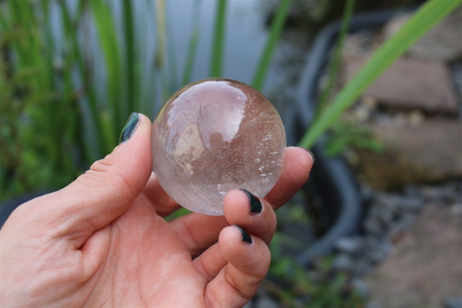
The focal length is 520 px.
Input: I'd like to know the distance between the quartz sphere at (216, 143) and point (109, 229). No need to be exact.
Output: Point (109, 229) lies at a distance from the quartz sphere at (216, 143) of about 6 cm.
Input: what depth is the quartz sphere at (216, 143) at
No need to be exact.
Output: Along the camera's viewing axis, the quartz sphere at (216, 143) is 21 cm out.
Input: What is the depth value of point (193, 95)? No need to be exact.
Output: The distance between the lens and point (193, 95) is 22 cm.
